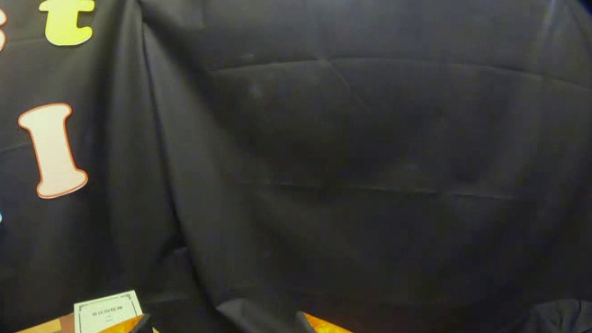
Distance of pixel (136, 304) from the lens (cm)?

47cm

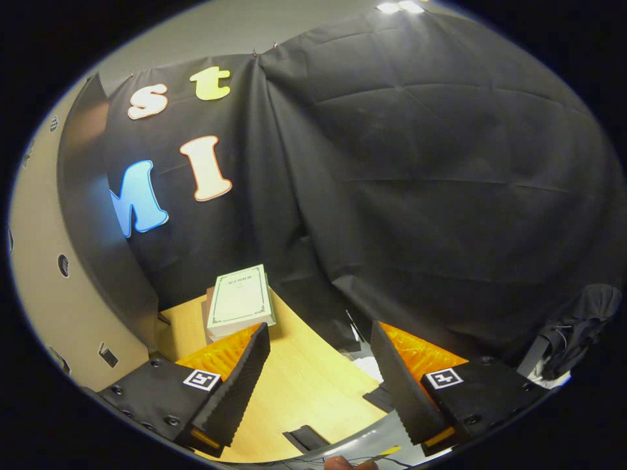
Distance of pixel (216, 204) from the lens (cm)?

77cm

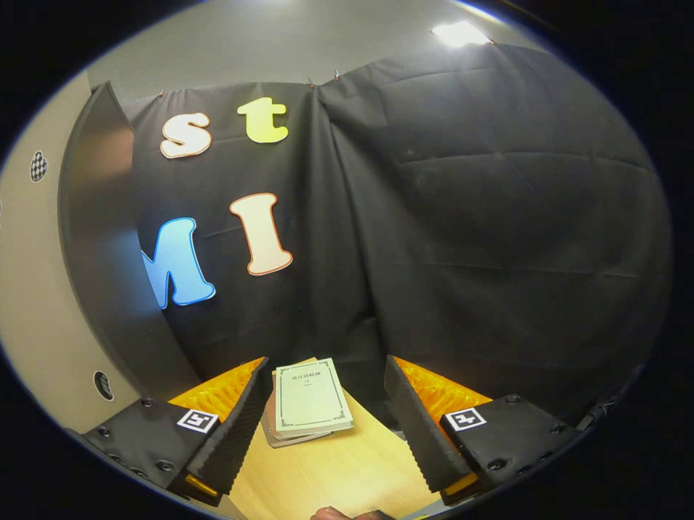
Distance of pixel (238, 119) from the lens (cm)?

68cm

